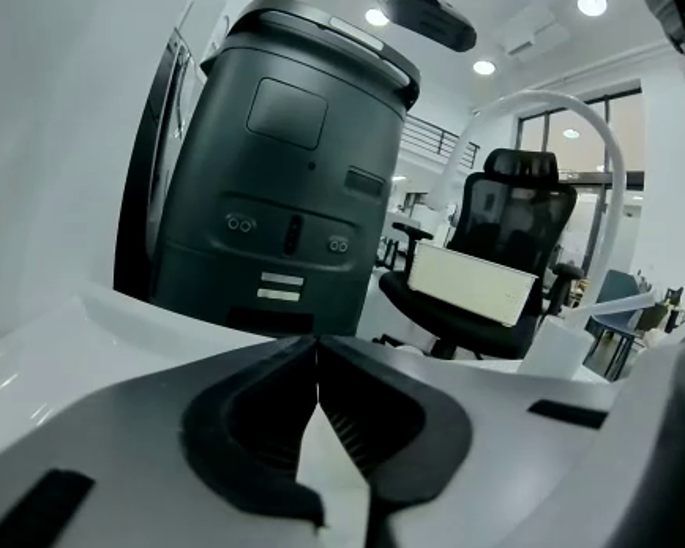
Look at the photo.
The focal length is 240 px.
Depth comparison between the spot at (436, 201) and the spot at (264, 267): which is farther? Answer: Comparing how far the spot at (436, 201) and the spot at (264, 267) are from the camera, the farther is the spot at (264, 267).
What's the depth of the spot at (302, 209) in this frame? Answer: The spot at (302, 209) is at a depth of 46.9 centimeters.
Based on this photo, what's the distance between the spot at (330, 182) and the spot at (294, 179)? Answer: Straight-line distance, the spot at (330, 182) to the spot at (294, 179): 8.1 centimeters.
